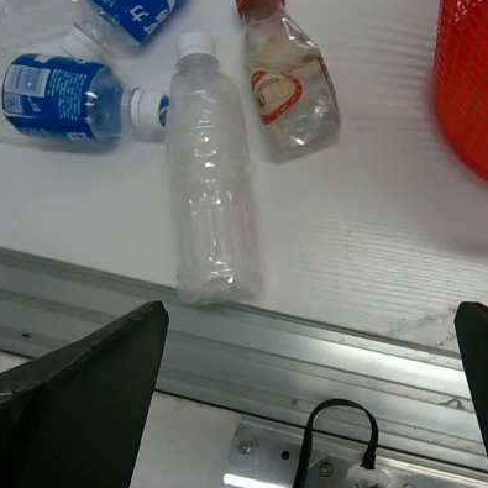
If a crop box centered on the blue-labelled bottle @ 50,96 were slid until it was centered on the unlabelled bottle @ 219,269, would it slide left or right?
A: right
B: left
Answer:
A
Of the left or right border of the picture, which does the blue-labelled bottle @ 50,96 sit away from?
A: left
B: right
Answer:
B
